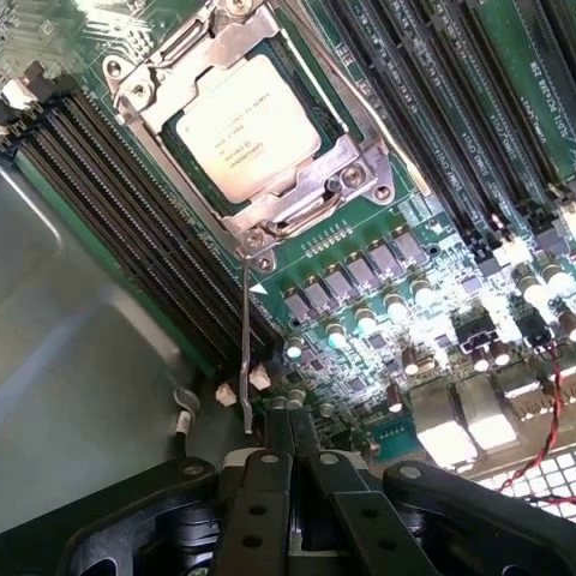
**If I tell someone standing where the camera is to look right of the cpu to find the black metal-framed socket, is that correct advice?
Options: yes | no**
yes

**Which side of the black metal-framed socket needs a block so the cpu can't slide sideways into it, left or right, from the camera's view?
Options: left | right**
left

